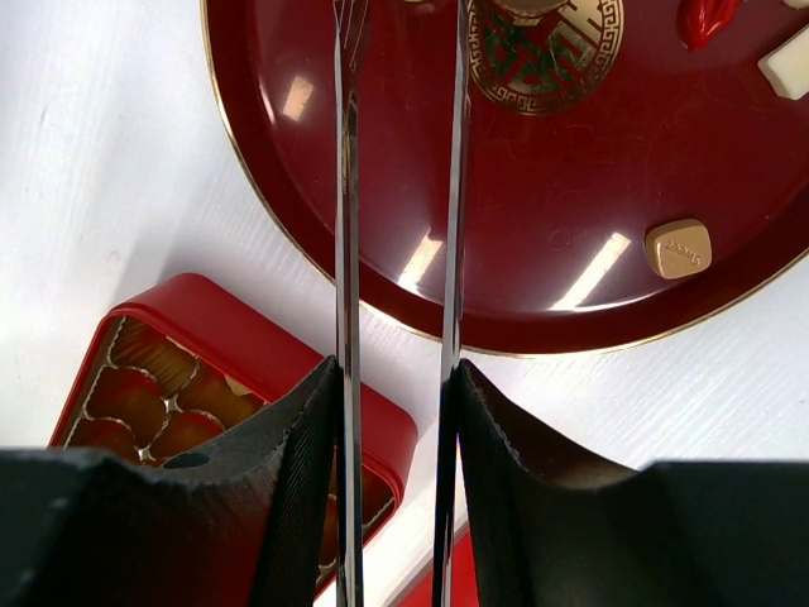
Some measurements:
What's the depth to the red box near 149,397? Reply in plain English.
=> 29.3 centimeters, roughly.
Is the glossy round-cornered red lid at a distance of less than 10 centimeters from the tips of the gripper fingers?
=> Nope.
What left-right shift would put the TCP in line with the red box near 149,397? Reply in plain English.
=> Maybe 15.0 centimeters left.
